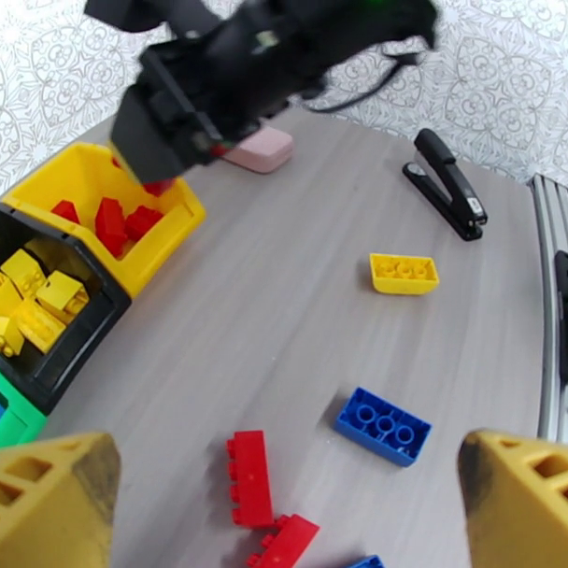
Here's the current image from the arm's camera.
A vertical partition drawn in the image halfway between the red lego at 248,466 and the blue brick at 370,420 splits the picture in two. Which part holds the blue brick at 370,420: left or right? Format: JSON
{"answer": "right"}
Which direction, right or left, would the blue brick at 370,420 need to go to end up on the other side of the red lego at 248,466 as seen by the camera? Format: JSON
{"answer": "left"}
